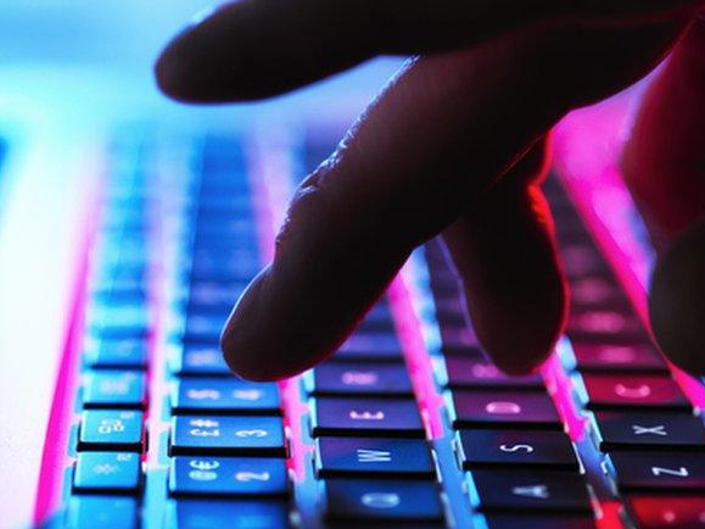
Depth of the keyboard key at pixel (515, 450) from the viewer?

About 9.1 in

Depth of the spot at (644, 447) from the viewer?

About 9.1 in

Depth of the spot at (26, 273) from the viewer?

About 11.5 in

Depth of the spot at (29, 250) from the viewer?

About 11.8 in

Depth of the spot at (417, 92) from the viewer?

About 8.1 in

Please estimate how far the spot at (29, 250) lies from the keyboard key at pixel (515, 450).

About 4.0 in

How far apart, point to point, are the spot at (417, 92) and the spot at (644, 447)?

About 2.4 in

